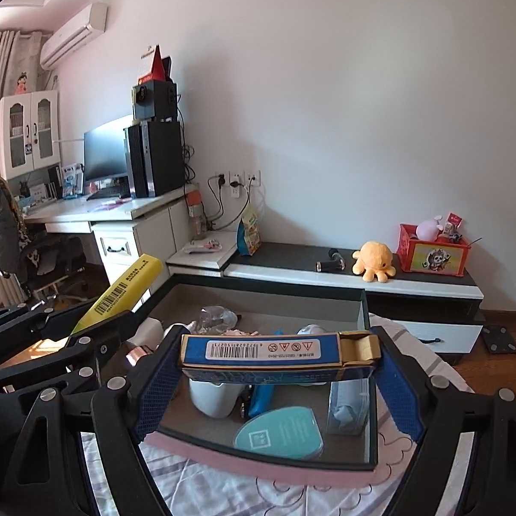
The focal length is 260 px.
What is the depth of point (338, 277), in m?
1.077
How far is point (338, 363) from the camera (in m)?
0.090
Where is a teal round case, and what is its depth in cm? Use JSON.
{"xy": [281, 434], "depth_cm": 17.7}
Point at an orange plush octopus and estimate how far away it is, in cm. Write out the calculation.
Position in the image: (375, 261)
Edges: (374, 281), (375, 241)
Size in pixels = √((375 - 374)² + (281 - 241)²) = 40 px
Real size ≈ 16.6 cm
Depth = focal length × real size / size in pixels = 260 × 16.6 / 40 = 107.9 cm
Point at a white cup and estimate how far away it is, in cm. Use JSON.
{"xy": [217, 398], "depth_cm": 20.7}
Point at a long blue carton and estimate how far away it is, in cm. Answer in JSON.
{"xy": [277, 349], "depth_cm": 9.5}
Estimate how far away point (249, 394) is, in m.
0.236
